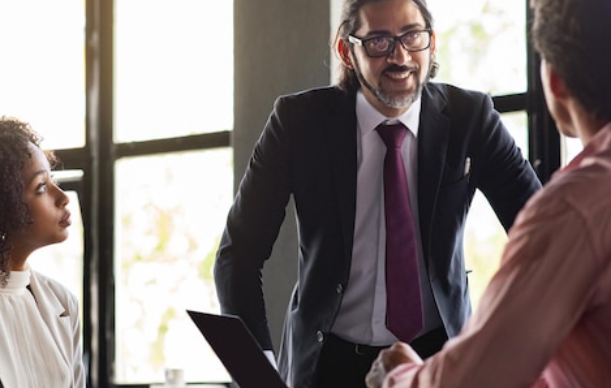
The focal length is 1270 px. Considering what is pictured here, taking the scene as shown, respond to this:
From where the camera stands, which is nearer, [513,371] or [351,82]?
[513,371]

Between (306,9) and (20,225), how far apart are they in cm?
199

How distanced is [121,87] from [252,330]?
126 inches

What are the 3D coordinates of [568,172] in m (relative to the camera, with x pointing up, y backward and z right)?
(0.03, -1.54, 0.32)

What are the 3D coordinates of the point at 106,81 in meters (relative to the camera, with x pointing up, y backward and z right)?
(0.54, -6.00, -0.95)

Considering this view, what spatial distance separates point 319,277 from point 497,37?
2.02 metres

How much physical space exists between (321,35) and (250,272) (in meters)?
1.97

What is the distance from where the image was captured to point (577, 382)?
5.02 feet

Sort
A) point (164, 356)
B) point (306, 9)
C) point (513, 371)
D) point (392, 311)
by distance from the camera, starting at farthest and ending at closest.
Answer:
point (164, 356) → point (306, 9) → point (392, 311) → point (513, 371)

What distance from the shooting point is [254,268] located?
10.1ft

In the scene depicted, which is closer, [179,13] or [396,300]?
[396,300]

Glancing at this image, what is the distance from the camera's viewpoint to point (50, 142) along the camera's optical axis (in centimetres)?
612

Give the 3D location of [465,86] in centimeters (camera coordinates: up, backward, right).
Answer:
(40, -477, 60)

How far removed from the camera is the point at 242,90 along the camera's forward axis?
508cm

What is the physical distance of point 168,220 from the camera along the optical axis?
5.81 metres

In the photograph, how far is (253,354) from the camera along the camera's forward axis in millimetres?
2022

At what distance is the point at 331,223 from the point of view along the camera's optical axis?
9.89 feet

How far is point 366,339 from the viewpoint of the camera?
291 cm

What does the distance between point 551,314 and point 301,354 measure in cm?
153

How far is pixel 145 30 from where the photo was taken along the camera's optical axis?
5.97 meters

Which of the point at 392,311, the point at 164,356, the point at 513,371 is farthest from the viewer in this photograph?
the point at 164,356

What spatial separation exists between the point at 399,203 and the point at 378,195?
0.29 feet
